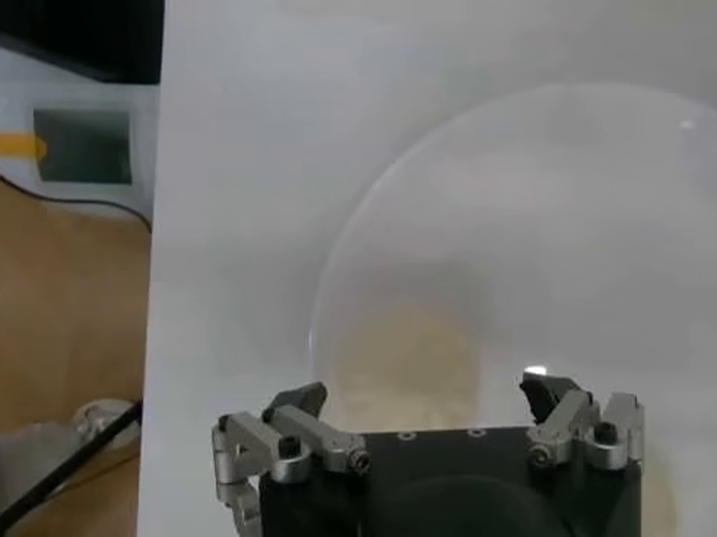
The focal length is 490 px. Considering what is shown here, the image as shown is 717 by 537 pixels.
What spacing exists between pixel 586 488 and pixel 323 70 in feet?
0.83

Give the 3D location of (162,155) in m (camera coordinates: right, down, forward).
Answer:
(-0.117, -0.068, 0.303)

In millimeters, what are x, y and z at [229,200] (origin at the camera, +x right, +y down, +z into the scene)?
(-76, -41, 298)

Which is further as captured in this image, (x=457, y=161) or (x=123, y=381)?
(x=123, y=381)

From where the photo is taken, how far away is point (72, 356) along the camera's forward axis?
107.0cm

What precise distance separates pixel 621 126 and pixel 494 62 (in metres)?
0.08

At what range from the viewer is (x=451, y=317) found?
0.28 m

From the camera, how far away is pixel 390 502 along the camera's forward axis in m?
0.13

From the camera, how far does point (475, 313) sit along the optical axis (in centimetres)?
27.8

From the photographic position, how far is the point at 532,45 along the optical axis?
274 millimetres

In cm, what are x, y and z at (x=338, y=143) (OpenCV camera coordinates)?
(-1.1, -7.4, 28.9)

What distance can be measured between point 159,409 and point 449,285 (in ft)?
0.63

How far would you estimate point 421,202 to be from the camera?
280 mm

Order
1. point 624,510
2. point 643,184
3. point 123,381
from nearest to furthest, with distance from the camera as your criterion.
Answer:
point 624,510, point 643,184, point 123,381

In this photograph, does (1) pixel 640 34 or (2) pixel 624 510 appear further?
(1) pixel 640 34

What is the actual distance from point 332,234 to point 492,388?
0.430 ft

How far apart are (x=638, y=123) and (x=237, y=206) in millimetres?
236

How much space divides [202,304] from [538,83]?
0.780 feet

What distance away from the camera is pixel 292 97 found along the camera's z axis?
0.959 feet

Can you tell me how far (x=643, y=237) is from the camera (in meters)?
0.26

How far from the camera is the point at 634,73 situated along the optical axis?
267 millimetres

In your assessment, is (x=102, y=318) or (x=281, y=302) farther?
(x=102, y=318)

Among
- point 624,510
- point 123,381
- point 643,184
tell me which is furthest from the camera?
point 123,381
